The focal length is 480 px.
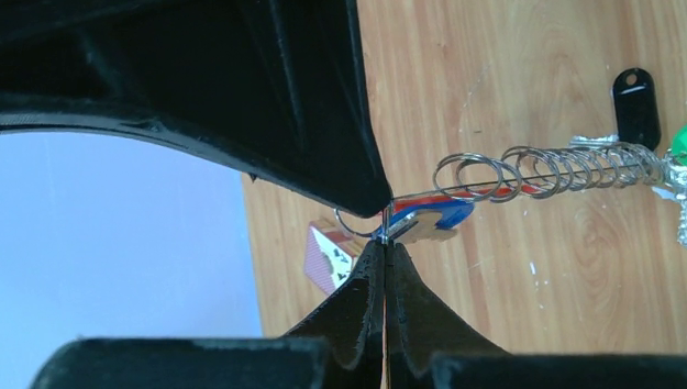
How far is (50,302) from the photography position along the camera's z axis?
23.67 inches

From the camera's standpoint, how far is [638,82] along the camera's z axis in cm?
24.2

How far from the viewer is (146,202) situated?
669mm

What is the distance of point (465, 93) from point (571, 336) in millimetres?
187

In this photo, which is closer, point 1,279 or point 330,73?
point 330,73

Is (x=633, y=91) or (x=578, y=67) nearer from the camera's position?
(x=633, y=91)

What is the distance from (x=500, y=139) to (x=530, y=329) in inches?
5.35

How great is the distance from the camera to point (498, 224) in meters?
0.34

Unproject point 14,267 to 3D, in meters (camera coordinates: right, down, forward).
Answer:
(-0.378, 0.085, 0.587)

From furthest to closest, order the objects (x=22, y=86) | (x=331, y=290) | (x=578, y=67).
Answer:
(x=331, y=290) > (x=578, y=67) > (x=22, y=86)

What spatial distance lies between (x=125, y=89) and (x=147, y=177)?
2.016 ft

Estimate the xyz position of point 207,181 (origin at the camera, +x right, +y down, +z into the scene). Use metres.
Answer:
(-0.196, -0.019, 0.716)

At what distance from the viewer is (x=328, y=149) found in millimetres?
140

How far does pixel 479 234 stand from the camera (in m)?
0.35

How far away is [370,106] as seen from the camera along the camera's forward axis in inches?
17.70

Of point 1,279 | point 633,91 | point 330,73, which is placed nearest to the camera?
point 330,73

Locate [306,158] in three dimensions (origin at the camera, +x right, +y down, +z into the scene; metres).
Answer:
(-0.010, -0.010, 0.135)

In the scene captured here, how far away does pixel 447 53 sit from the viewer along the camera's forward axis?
14.27 inches

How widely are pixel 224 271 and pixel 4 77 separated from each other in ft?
2.13

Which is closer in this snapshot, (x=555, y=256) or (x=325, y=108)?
(x=325, y=108)

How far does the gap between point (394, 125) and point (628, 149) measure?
217mm

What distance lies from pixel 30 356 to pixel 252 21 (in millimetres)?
623

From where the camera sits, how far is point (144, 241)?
0.66 metres
